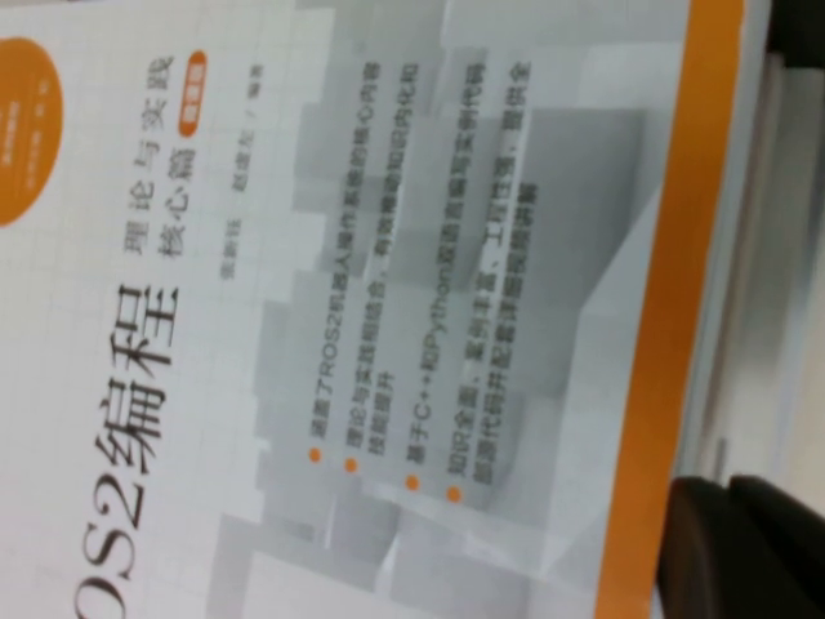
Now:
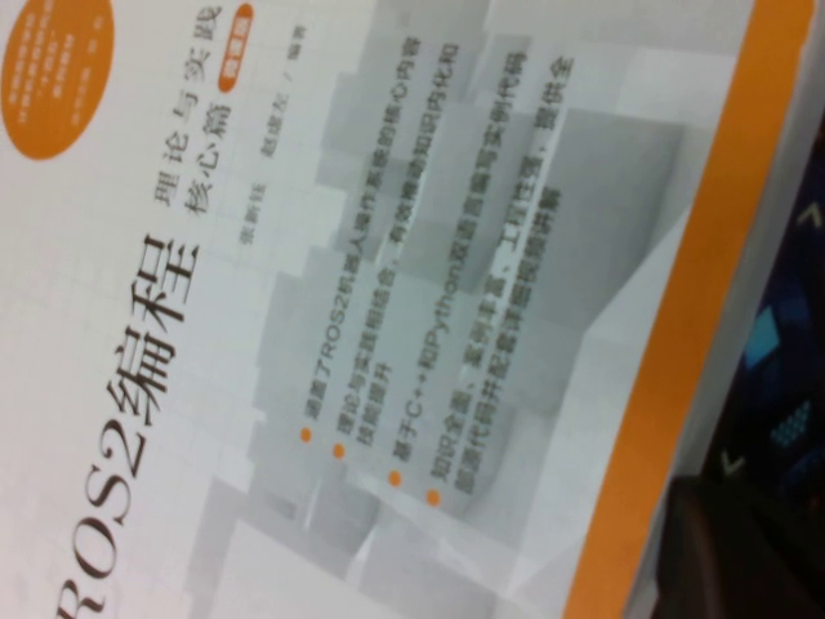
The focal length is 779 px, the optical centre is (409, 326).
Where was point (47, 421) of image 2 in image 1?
out of view
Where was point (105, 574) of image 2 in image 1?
out of view
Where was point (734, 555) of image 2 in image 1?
on the gripper
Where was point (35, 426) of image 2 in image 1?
out of view
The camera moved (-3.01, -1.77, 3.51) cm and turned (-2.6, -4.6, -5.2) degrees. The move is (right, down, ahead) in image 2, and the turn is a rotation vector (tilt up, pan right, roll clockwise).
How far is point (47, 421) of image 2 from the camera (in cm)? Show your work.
In image 1: out of view, so can't triangulate
Depth ≈ 18.7 cm
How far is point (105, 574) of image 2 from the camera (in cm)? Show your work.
In image 1: out of view, so can't triangulate
Depth ≈ 17.4 cm
